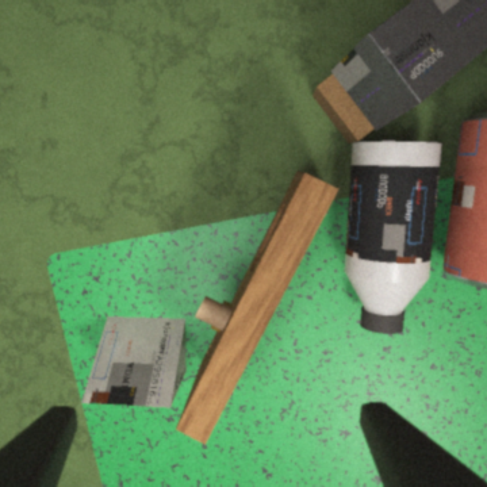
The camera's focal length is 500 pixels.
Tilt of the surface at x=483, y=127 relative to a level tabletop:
60 degrees
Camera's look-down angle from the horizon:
80 degrees
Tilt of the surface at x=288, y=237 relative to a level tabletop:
0 degrees
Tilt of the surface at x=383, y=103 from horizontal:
65 degrees
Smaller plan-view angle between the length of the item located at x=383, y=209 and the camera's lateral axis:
88 degrees
